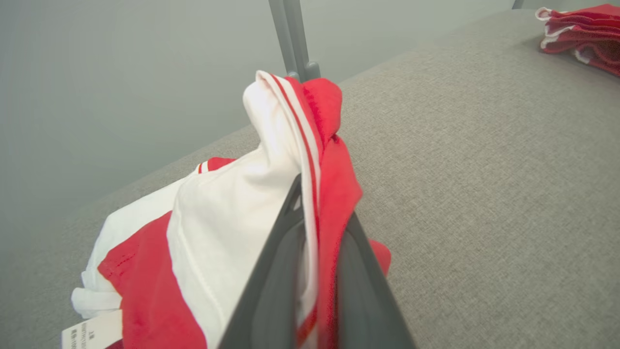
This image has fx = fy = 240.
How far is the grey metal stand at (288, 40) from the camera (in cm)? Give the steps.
True size ≈ 6.7 cm
Opposite edges: (279, 43), (305, 36)
Size in pixels = √((305 − 279)² + (43 − 36)²) = 27 px
Depth = focal length × true size ÷ size in pixels = 240 × 6.7 ÷ 27 = 59.6 cm
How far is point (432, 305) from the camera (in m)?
0.15
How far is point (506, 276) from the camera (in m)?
0.16
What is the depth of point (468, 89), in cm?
28.4
